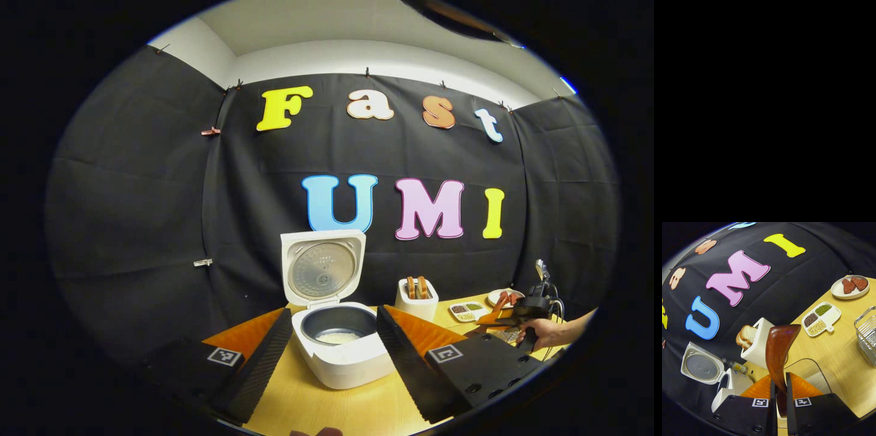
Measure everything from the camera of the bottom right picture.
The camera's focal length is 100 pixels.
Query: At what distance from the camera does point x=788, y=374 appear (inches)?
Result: 4.9 inches
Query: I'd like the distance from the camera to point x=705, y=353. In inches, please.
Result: 15.4 inches
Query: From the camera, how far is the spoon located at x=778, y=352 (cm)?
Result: 8.8 centimetres
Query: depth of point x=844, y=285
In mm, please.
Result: 304 millimetres
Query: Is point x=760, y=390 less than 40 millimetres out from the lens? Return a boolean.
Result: False
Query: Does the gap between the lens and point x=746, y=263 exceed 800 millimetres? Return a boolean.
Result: False
